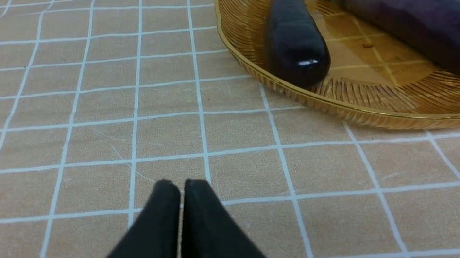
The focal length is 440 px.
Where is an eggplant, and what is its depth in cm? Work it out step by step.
Location: (297, 57)
Opposite edges: (263, 42), (314, 22)
Span in pixels = √((314 - 263)² + (42 - 22)²) = 55 px
Physical span ≈ 3.8 cm
Depth = focal length × physical span / span in pixels = 440 × 3.8 / 55 = 30.4 cm
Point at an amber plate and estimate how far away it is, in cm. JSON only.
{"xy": [385, 89], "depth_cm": 31.4}
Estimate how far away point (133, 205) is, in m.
0.260
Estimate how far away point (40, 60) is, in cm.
37.7
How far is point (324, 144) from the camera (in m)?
0.281
